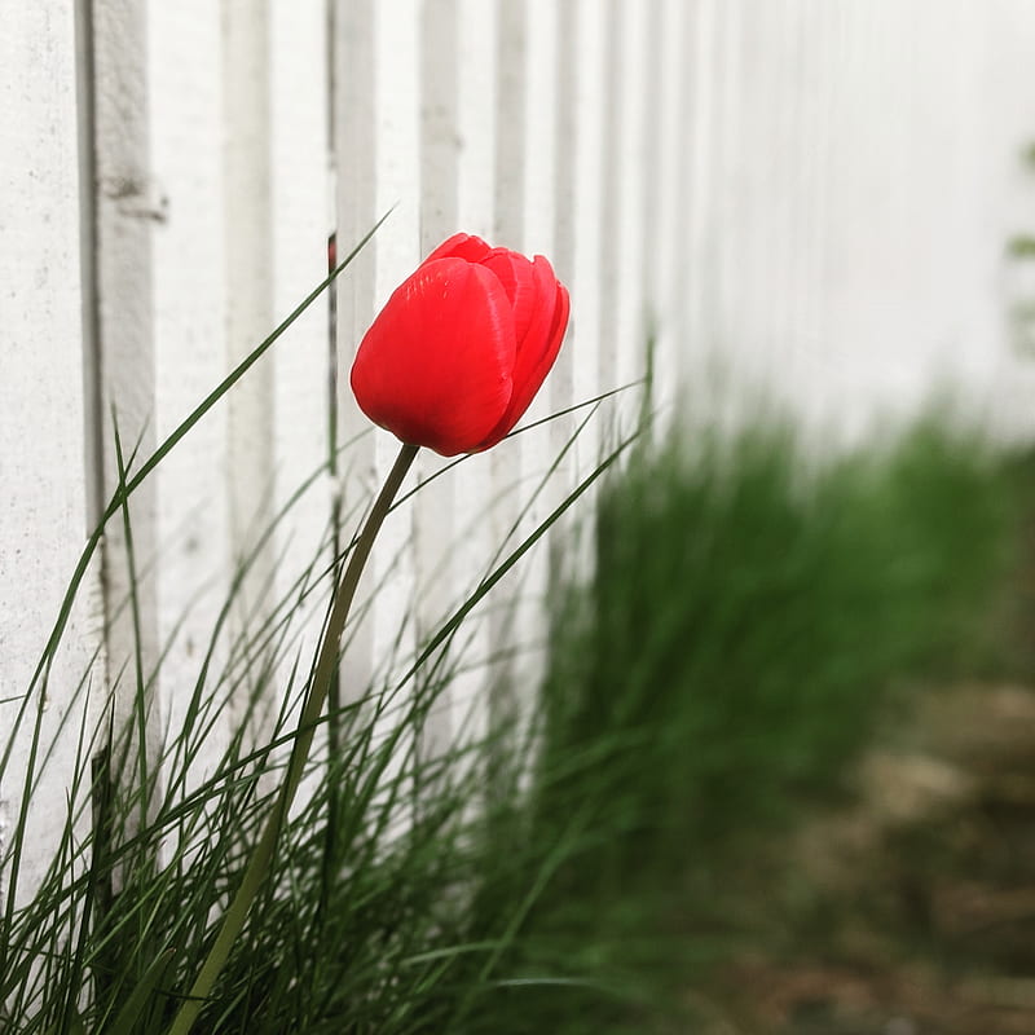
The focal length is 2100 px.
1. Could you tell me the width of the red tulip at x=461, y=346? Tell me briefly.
That'd be about 4.5 centimeters.
